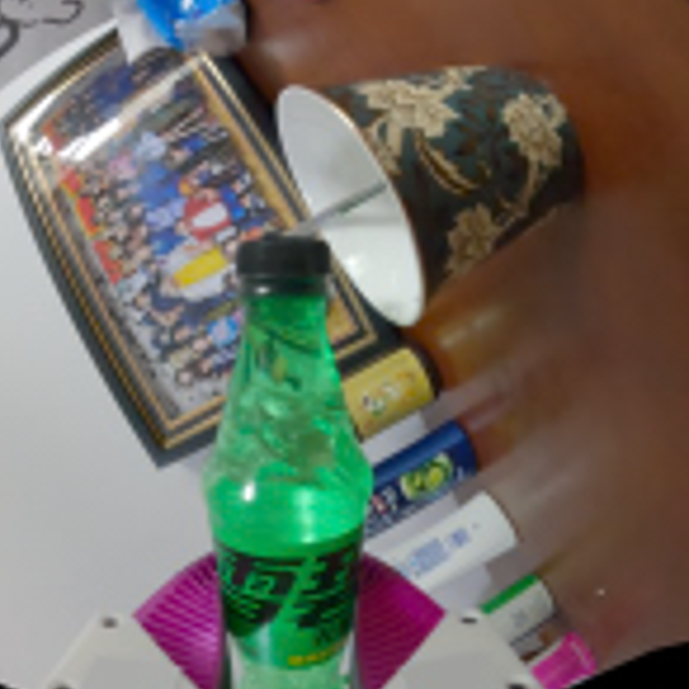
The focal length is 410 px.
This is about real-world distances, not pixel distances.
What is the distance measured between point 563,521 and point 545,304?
190 mm

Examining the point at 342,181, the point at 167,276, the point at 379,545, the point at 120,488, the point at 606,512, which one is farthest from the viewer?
the point at 379,545

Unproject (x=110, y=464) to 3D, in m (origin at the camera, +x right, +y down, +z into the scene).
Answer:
(-0.348, 0.175, 0.529)

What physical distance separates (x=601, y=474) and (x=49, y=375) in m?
0.67

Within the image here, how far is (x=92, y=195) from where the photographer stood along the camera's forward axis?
1.491ft

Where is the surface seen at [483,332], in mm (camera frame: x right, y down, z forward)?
(103, -11, 293)

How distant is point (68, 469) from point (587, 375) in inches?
26.26

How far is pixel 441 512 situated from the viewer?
2.034 ft

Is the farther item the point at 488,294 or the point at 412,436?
the point at 412,436

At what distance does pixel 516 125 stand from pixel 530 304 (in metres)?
0.12

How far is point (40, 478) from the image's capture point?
50.5 centimetres

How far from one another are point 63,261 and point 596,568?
67.1 centimetres

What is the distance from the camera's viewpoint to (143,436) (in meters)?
0.47

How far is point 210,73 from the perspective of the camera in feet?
1.41

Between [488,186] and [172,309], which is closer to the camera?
[488,186]

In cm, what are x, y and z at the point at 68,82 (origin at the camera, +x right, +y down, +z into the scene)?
(-38.6, -41.9, 41.3)

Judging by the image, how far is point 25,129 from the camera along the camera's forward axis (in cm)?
41.9

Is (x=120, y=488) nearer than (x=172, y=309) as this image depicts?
No

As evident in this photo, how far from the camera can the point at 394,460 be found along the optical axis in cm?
43.2

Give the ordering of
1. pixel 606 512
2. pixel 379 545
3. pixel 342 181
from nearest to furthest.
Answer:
1. pixel 342 181
2. pixel 606 512
3. pixel 379 545

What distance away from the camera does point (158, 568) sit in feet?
1.81

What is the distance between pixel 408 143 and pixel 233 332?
16.25 inches

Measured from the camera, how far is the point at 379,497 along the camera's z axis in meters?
0.41
